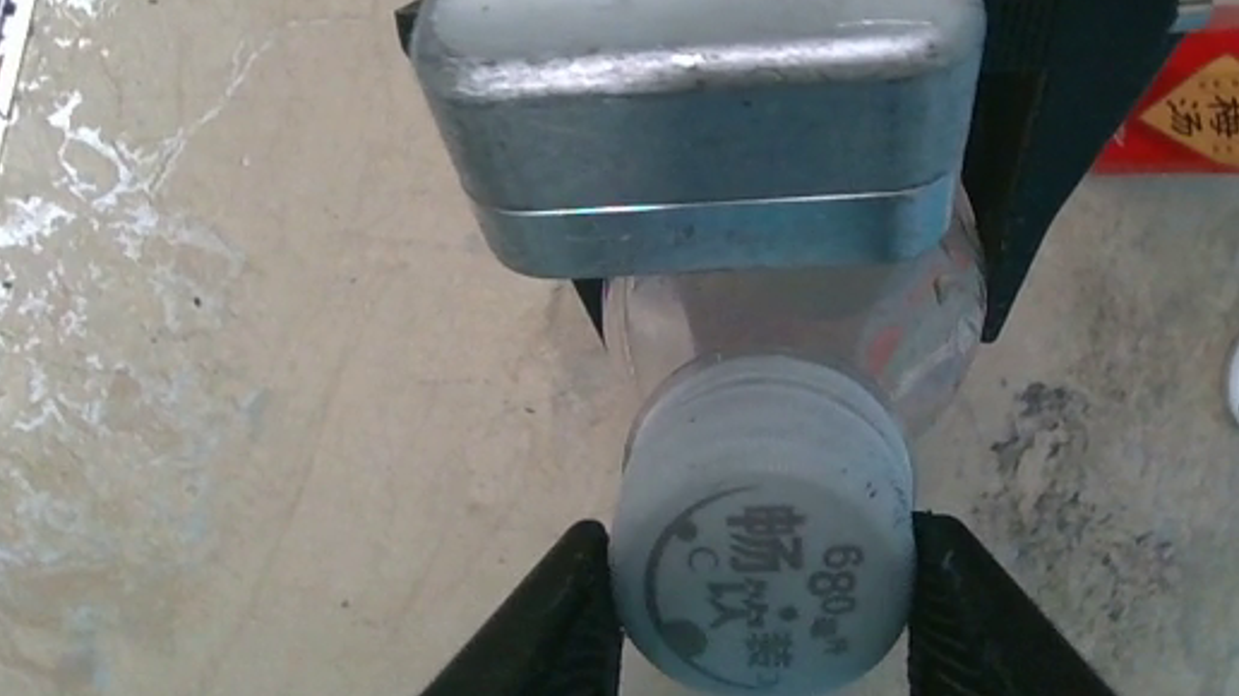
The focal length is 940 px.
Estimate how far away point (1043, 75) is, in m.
0.132
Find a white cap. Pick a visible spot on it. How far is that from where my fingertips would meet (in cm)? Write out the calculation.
Where the fingertips would meet: at (764, 564), depth ≈ 9.6 cm
White cap: at (762, 538), depth ≈ 8.9 cm
Forward = object depth − fingertip depth = 8.9 − 9.6 = -0.7 cm
Right of the fingertips ≈ 0.0 cm
Down from the fingertips ≈ -0.5 cm
Distance = √(forward² + right² + down²) = √((-0.7)² + 0.0² + (-0.5)²) = 0.9 cm
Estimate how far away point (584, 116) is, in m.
0.066
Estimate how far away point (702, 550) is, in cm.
8.9
